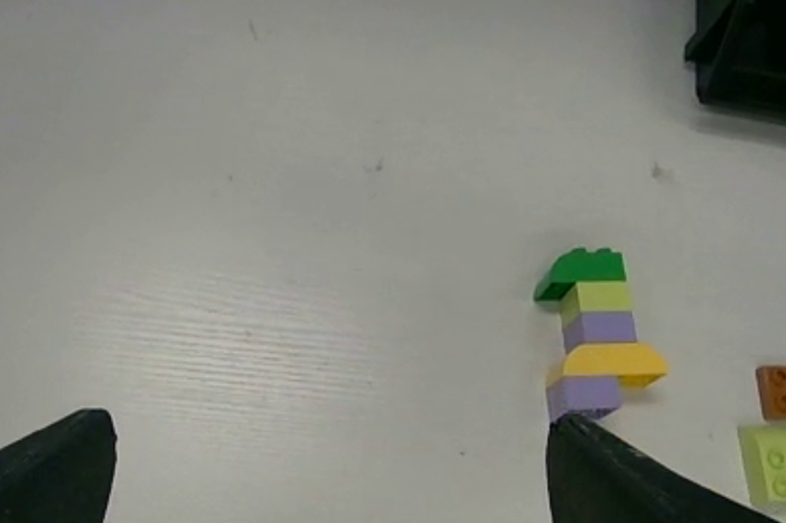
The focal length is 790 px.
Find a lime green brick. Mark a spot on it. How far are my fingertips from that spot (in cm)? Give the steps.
Where the fingertips would meet: pixel (324, 426), depth ≈ 14.9 cm
Lime green brick: pixel (780, 477), depth ≈ 44.7 cm
Ahead = object depth - fingertip depth = 44.7 - 14.9 = 29.8 cm
Right of the fingertips ≈ 24.9 cm
Down from the fingertips ≈ 6.3 cm
Straight-line distance = sqrt(ahead^2 + right^2 + down^2) = sqrt(29.8^2 + 24.9^2 + 6.3^2) = 39.3 cm
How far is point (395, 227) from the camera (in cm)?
49.4
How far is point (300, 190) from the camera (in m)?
0.49
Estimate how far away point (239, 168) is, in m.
0.50
